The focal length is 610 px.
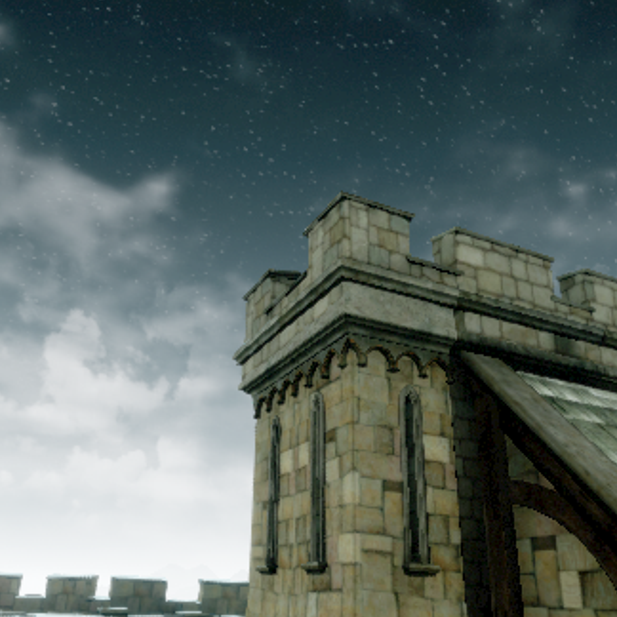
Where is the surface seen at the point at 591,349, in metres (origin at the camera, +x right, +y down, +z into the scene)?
(4.90, 0.79, 10.93)

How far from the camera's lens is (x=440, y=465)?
8775 mm

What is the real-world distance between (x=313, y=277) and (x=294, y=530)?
158 inches

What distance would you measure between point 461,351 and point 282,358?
9.57 feet

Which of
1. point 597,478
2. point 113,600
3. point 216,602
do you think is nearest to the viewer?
point 597,478

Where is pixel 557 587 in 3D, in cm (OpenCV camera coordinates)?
(304, 348, 742)

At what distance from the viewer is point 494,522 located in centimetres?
830

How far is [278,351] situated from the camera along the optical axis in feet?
34.7

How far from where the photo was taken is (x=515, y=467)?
8.48 metres

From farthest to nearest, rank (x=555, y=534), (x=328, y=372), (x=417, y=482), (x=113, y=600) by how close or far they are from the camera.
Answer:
(x=113, y=600) > (x=328, y=372) > (x=417, y=482) > (x=555, y=534)

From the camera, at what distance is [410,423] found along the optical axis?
8.92m

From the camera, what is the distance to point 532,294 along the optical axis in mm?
10763

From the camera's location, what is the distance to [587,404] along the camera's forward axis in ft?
32.6

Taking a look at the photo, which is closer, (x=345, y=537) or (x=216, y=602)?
(x=345, y=537)

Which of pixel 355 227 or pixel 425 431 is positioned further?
pixel 355 227

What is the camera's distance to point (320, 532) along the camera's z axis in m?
8.36

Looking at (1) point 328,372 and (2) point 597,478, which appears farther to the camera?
(1) point 328,372

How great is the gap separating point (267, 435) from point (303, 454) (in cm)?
159

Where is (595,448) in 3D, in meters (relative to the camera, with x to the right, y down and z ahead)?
(3.68, 1.86, 7.98)

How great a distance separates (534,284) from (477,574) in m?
5.07

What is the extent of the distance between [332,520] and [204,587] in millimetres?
20375

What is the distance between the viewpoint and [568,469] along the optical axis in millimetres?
7502

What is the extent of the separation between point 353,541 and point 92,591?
21183 millimetres
